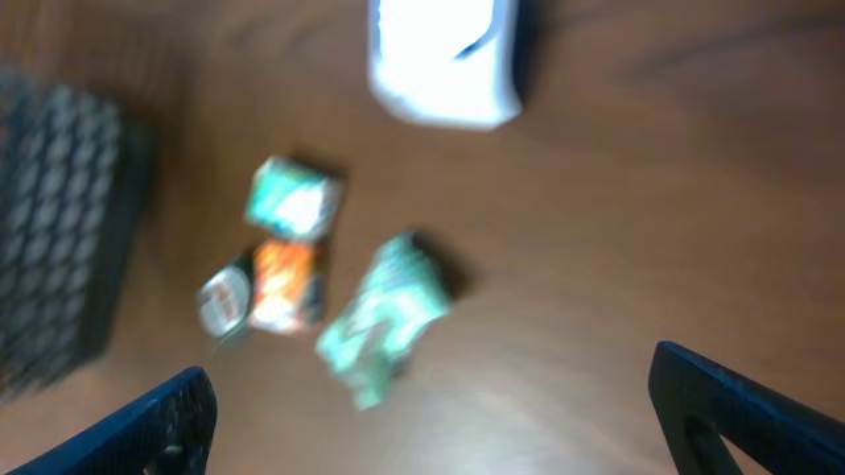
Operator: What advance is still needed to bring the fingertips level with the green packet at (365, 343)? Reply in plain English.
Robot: The forward distance from the fingertips along the gripper's axis to the green packet at (365, 343) is 0.177 m.
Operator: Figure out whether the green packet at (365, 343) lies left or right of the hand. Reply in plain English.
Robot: With the gripper as reference, the green packet at (365, 343) sits to the left.
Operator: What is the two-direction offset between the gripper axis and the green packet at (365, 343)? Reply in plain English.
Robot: The alignment correction needed for the green packet at (365, 343) in the tool frame is 0.040 m to the left and 0.129 m down.
